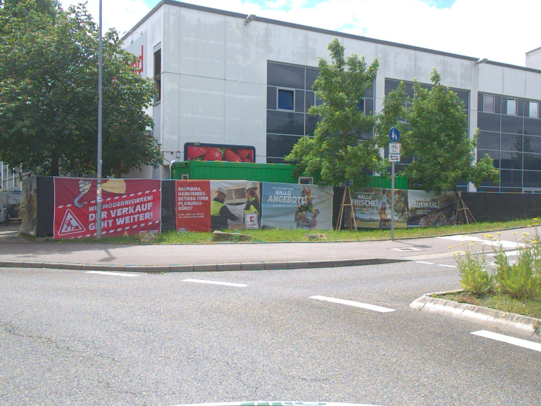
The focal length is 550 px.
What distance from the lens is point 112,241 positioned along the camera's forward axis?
16.8m

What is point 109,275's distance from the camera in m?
11.1

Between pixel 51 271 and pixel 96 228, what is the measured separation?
6.36 m

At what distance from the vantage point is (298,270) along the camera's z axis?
11.5m

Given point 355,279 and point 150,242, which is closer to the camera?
point 355,279

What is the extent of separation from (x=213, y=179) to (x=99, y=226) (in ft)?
16.9

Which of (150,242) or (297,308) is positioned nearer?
(297,308)

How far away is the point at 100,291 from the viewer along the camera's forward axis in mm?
9167

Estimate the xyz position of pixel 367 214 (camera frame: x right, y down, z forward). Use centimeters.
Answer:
(423, 47, 2387)

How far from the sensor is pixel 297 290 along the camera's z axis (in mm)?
9311

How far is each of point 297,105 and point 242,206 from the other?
10488mm

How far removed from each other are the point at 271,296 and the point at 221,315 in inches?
56.1

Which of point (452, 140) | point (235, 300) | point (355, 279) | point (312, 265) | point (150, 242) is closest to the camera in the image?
point (235, 300)

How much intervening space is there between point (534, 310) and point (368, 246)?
860 centimetres

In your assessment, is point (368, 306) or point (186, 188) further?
point (186, 188)

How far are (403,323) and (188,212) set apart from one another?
533 inches

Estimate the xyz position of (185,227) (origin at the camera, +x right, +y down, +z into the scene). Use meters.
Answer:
(-3.02, 0.84, 19.43)

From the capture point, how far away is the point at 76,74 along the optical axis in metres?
17.2

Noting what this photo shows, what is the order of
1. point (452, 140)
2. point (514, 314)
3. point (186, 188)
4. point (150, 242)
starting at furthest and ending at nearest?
point (452, 140), point (186, 188), point (150, 242), point (514, 314)

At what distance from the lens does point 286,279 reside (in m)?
10.5

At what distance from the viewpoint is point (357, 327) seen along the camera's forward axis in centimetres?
652

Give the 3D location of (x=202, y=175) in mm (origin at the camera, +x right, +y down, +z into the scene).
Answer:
(-2658, -1022, 21338)

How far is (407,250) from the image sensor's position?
14384 millimetres
